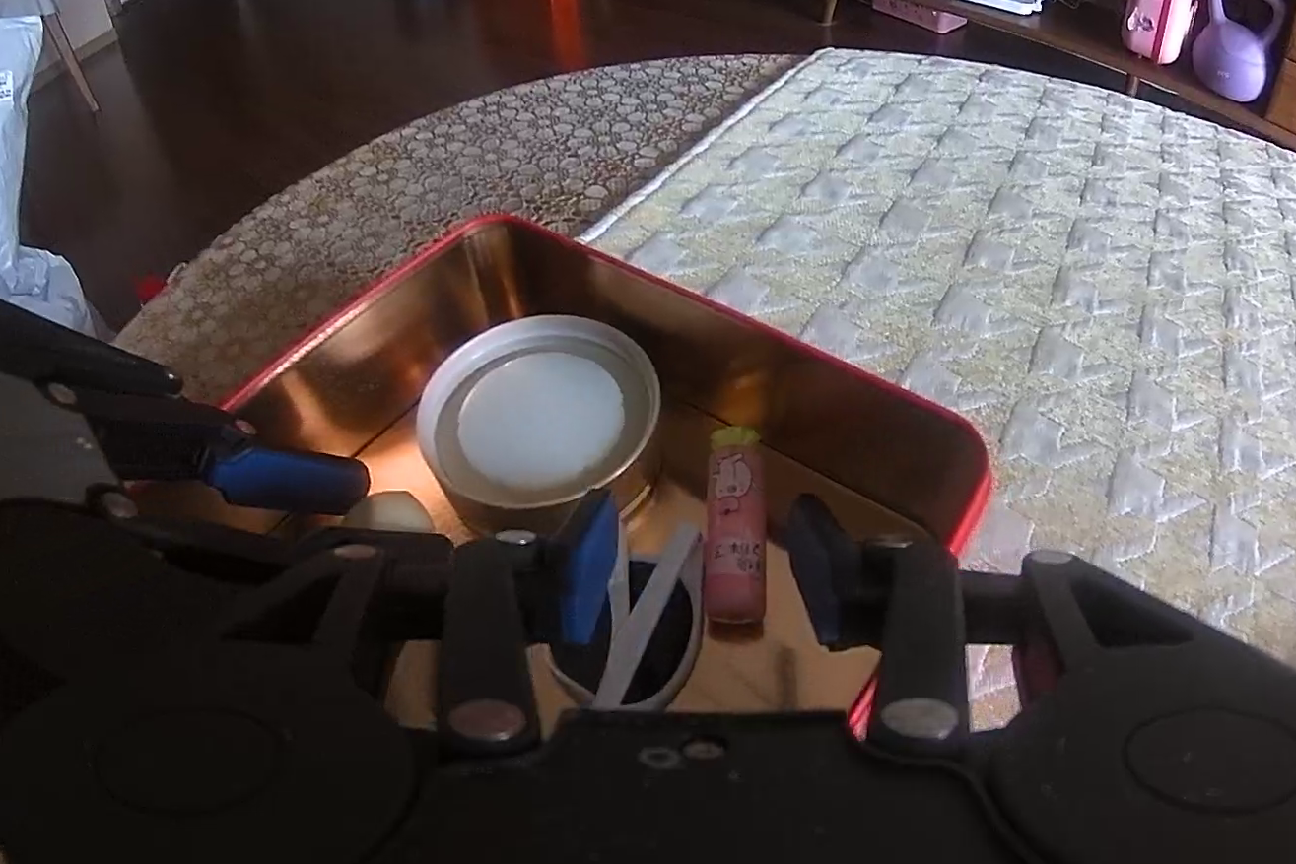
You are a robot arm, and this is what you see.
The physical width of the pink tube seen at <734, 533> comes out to 1.7 cm.
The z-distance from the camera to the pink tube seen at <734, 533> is 19.4 cm.
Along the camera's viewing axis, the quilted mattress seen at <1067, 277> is 30.2 cm out.
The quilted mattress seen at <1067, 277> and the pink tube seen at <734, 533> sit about 20.5 cm from each other.
